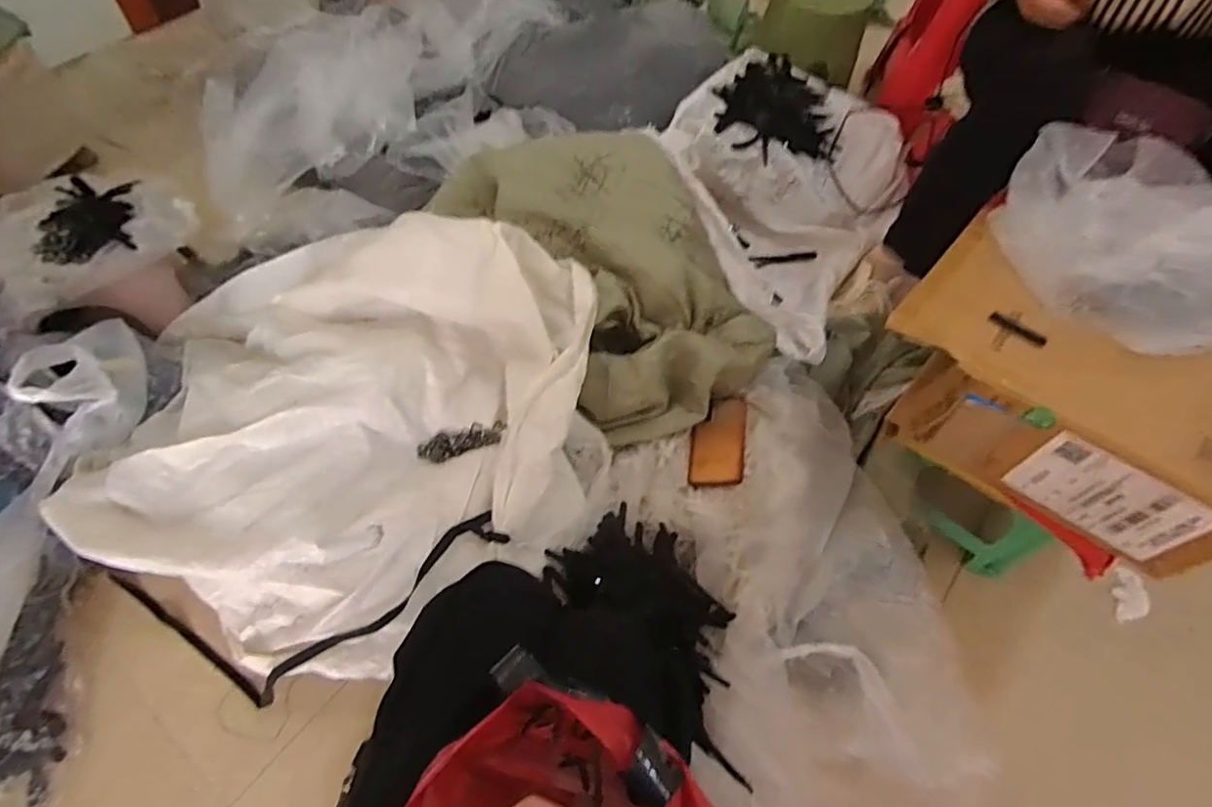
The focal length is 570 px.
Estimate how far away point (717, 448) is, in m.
0.841
